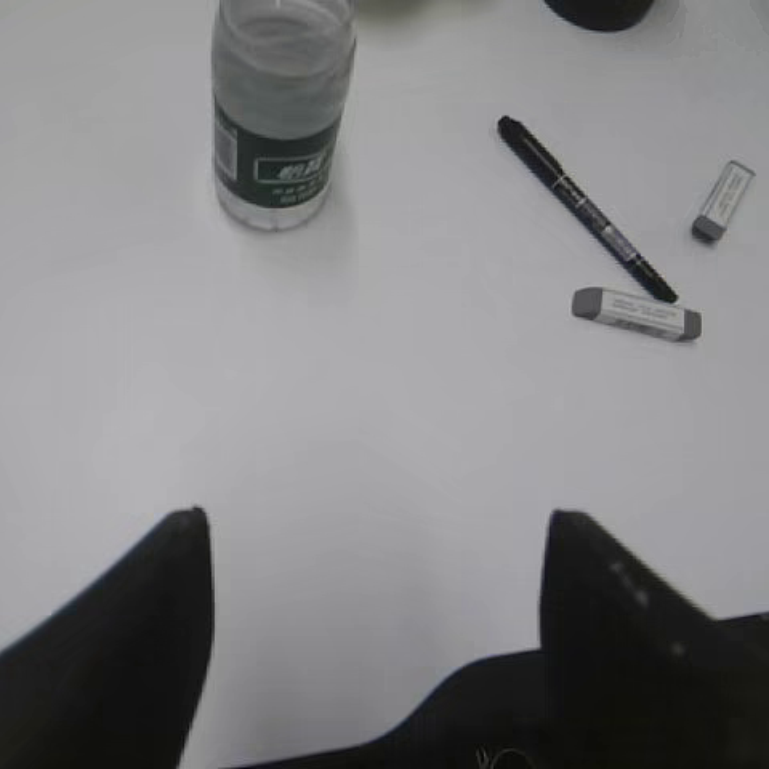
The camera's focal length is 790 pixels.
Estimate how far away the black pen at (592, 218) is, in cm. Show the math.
Real size ~ 13.8 cm
Endpoints: (500, 119), (670, 302)
Apparent size = sqrt((670 - 500)**2 + (302 - 119)**2) = 250 px
Distance = focal length * real size / apparent size = 790 * 13.8 / 250 = 43.6 cm
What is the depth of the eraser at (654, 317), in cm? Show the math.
Real size ~ 6.7 cm
Endpoints: (573, 298), (701, 329)
Apparent size = sqrt((701 - 573)**2 + (329 - 298)**2) = 132 px
Distance = focal length * real size / apparent size = 790 * 6.7 / 132 = 40.1 cm
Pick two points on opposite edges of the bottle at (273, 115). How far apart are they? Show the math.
Real size ~ 5.3 cm
Endpoints: (215, 115), (340, 115)
Apparent size = 340 - 215 = 125 px
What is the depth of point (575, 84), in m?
0.475
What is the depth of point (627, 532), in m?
0.372
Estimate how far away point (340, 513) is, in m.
0.355
